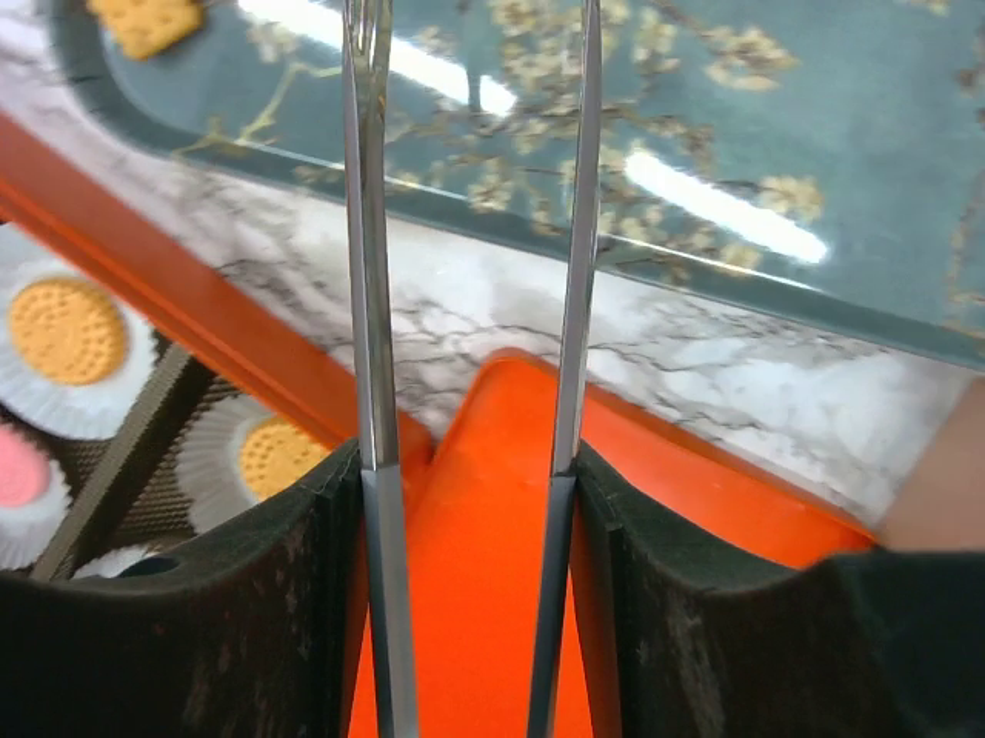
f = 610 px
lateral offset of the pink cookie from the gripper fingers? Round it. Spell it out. left: twenty-two centimetres
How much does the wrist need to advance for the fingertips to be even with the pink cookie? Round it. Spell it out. seven centimetres
